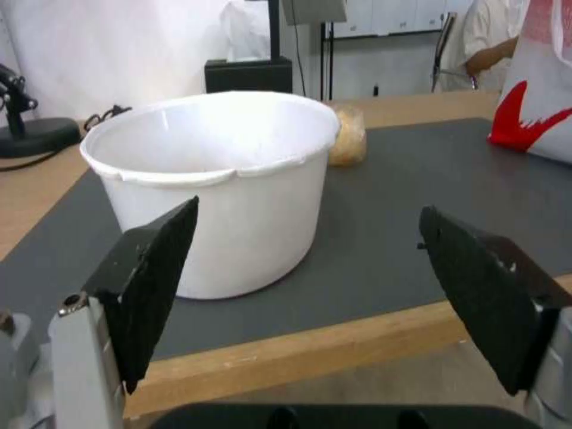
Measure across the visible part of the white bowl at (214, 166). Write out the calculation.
Physical size ≈ 21.8 cm
Edge pixels: (202, 95), (236, 296)
Size in pixels = √((236 − 202)² + (296 − 95)²) = 204 px
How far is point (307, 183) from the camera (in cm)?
22.4
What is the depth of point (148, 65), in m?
0.71
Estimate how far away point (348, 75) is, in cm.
298.1
